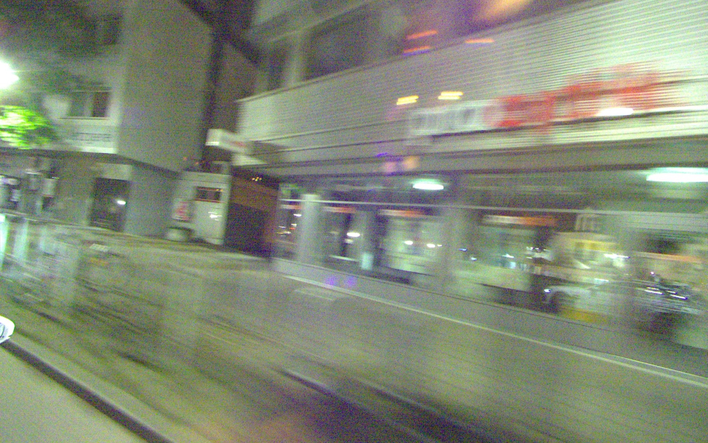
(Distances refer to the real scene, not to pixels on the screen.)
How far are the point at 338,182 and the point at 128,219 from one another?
1096 centimetres

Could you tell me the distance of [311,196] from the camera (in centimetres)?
1063

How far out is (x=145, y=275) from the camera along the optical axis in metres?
7.60

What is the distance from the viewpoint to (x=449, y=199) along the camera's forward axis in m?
7.79

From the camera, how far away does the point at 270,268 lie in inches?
492

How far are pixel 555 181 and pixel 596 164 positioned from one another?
204 inches

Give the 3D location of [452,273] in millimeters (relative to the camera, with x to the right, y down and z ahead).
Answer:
(2017, 843, 7570)

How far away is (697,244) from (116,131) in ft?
63.5

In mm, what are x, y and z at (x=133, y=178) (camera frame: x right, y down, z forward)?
(-10005, -2294, 16367)

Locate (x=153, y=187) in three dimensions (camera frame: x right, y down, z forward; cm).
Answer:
(-968, -203, 1744)

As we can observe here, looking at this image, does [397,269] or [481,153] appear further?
[397,269]

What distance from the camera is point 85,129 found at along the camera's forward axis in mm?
15854

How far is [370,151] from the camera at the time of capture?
7.42 m

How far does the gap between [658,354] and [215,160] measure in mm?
20567

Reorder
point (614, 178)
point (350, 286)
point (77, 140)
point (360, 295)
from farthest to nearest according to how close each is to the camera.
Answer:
1. point (77, 140)
2. point (350, 286)
3. point (360, 295)
4. point (614, 178)

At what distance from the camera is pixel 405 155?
687 cm

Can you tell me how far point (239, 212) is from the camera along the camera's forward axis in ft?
60.5

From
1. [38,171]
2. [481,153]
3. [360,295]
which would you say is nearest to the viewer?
[481,153]

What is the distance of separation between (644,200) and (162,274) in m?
10.8

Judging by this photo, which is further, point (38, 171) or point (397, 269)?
point (38, 171)

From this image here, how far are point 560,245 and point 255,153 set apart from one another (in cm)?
935

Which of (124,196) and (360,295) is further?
(124,196)

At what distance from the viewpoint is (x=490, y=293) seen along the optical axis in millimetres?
9999
